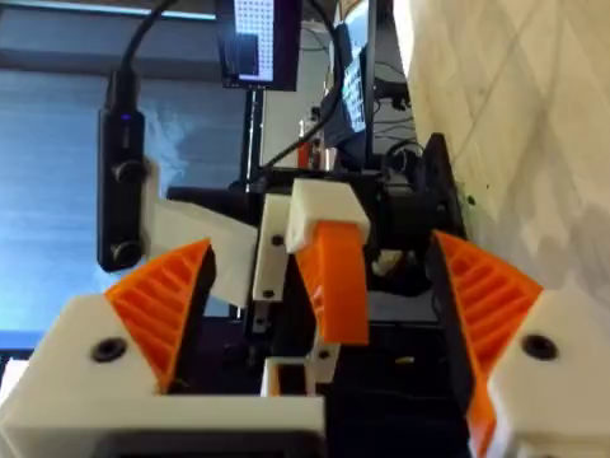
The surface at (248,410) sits 0.09 m from the camera.
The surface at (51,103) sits 2.34 m from the camera.
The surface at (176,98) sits 2.50 m from the camera.
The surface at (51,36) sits 2.50 m from the camera.
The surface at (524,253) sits 0.34 m from the camera.
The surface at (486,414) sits 0.11 m from the camera.
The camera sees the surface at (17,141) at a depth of 2.24 m.
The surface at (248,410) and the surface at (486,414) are 0.05 m apart.
